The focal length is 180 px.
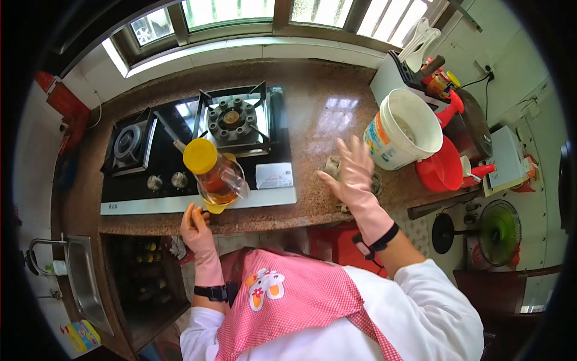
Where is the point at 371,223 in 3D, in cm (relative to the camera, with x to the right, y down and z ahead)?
(15.8, 7.1, 34.4)

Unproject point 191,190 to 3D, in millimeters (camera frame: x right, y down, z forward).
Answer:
(-301, 8, 486)

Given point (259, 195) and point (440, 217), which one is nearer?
point (259, 195)

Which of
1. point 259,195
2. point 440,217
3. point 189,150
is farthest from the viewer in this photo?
point 440,217

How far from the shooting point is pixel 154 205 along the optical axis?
425 mm

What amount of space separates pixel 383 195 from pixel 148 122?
0.80 metres

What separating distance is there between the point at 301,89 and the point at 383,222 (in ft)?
1.69

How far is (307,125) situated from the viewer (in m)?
0.56

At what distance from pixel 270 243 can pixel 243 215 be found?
0.79m

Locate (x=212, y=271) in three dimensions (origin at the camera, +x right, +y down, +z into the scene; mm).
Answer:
(-177, 181, 345)

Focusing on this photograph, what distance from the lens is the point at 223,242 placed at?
1.17 metres

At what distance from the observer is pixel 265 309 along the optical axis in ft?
0.66

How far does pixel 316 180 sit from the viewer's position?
0.52 metres

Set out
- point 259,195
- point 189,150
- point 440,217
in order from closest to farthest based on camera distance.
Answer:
point 189,150, point 259,195, point 440,217

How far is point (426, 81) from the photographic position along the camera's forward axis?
1.411 ft

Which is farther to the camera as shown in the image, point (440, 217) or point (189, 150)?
point (440, 217)

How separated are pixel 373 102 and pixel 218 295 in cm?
80.8

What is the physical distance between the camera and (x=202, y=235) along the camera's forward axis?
362 millimetres

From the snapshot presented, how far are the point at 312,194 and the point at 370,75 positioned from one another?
55.0cm

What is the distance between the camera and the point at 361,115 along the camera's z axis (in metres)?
0.59

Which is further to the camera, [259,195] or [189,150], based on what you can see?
[259,195]

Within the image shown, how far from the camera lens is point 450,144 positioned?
52.5cm

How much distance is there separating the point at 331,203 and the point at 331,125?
256mm
